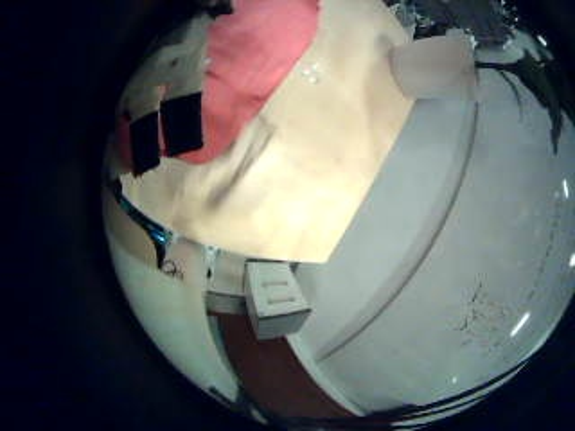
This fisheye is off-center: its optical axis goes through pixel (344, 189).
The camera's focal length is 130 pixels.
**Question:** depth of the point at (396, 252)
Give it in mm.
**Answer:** 661

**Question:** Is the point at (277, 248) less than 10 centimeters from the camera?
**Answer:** nope

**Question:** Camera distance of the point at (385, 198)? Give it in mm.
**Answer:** 800

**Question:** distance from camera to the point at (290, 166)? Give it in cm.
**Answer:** 22.1

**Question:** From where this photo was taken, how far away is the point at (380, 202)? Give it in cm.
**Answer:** 81.7

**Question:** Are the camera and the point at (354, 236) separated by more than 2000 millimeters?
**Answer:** nope

